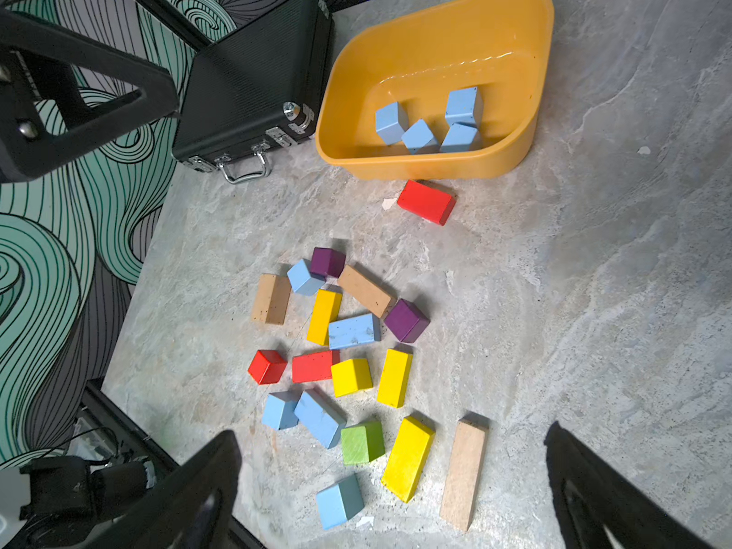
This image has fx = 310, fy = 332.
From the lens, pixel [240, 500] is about 389 mm away.
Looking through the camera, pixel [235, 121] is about 470 mm away.
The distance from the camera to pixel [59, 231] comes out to 610 mm.
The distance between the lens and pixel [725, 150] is 223 mm.
